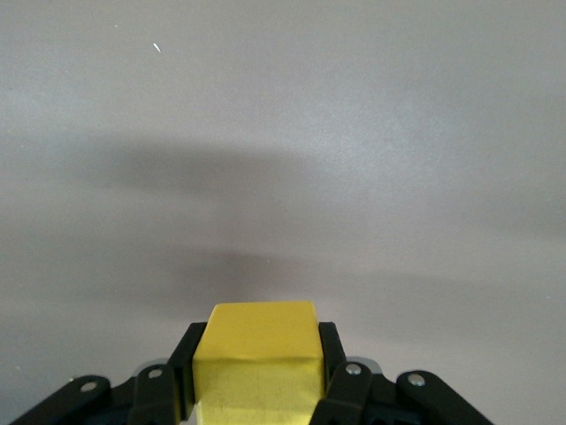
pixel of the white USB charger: not in this picture
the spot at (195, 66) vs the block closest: the block
